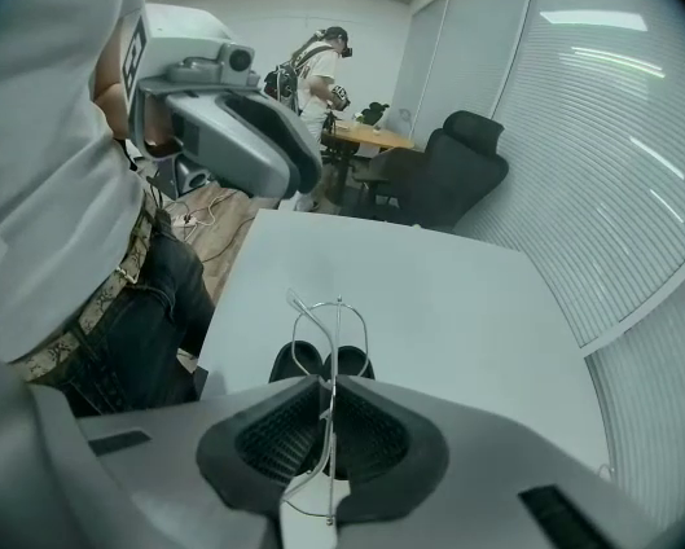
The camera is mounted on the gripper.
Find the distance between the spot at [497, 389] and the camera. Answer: roughly 27.3 cm
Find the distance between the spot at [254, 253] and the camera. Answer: roughly 37.7 cm
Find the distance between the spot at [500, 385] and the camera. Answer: roughly 27.8 cm
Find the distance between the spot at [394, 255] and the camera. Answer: roughly 44.9 cm
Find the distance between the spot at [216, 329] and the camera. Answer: roughly 26.3 cm
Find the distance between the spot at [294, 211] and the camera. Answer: roughly 49.3 cm
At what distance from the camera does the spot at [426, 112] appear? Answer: roughly 131.2 cm
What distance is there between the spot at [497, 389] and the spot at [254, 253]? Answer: roughly 53.9 cm
